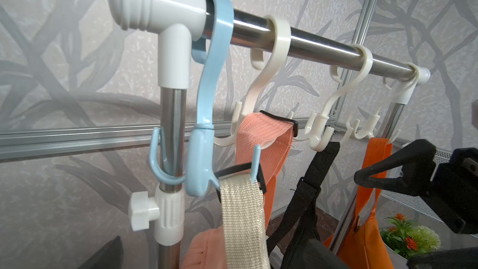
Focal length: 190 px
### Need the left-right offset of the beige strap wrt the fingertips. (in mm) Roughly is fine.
22 to the right

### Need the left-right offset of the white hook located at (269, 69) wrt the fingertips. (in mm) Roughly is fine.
47 to the right

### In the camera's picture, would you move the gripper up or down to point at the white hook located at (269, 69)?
up

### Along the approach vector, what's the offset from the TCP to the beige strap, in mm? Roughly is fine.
52

